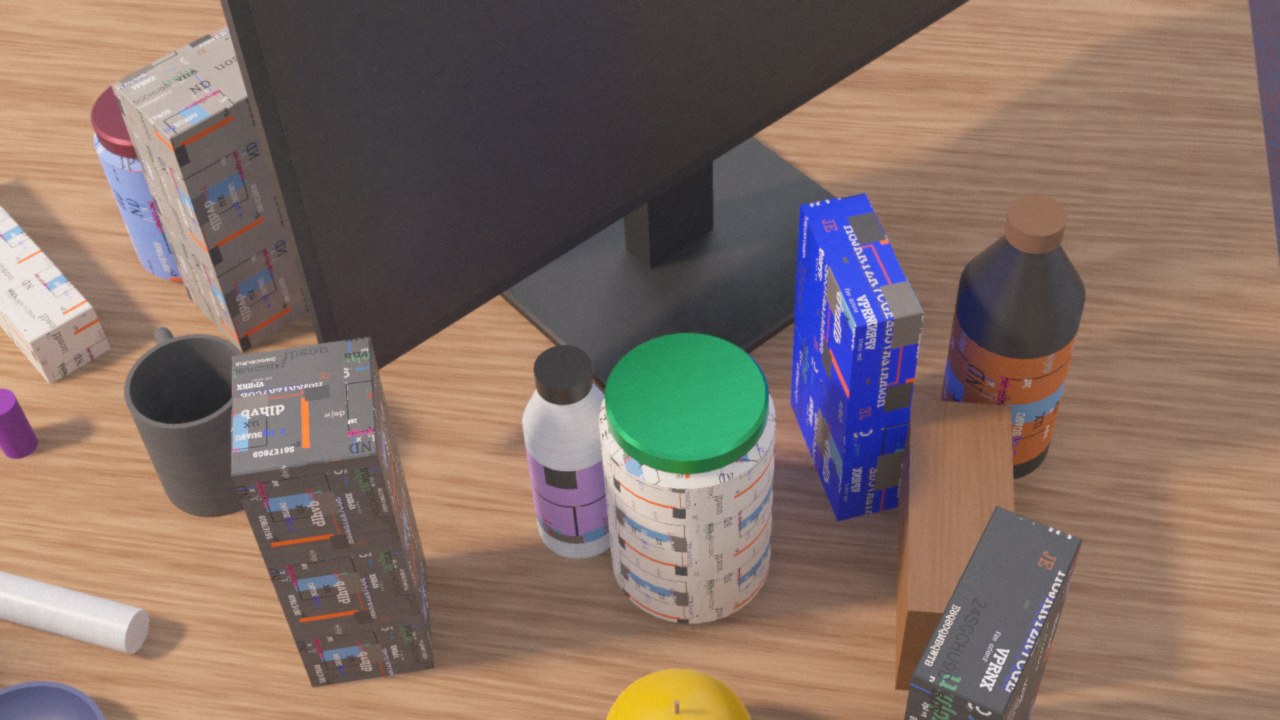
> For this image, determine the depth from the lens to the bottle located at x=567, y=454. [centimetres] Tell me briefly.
The bottle located at x=567, y=454 sits about 86.6 centimeters away.
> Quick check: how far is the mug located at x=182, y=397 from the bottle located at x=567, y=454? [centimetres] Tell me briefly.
About 26.1 centimeters apart.
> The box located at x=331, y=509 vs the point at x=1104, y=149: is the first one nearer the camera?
Yes
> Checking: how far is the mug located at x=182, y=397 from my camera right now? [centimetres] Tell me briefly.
97.9 centimeters, roughly.
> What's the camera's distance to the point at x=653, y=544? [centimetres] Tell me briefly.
The depth is 85.2 centimeters.
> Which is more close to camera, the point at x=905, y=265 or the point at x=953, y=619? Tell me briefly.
the point at x=953, y=619
